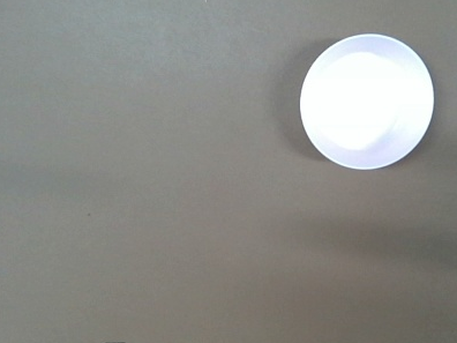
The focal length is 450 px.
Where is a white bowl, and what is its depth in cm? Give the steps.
Pixel: (367, 97)
Opposite edges: (366, 34), (366, 169)
Size in the image = 169 - 34 = 135 px
True size ≈ 12.5 cm
Distance from the camera = focal length * true size / size in the image = 450 * 12.5 / 135 = 41.7 cm
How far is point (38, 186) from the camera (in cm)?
48.1
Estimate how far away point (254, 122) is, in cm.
45.3
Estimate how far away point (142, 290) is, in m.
0.51
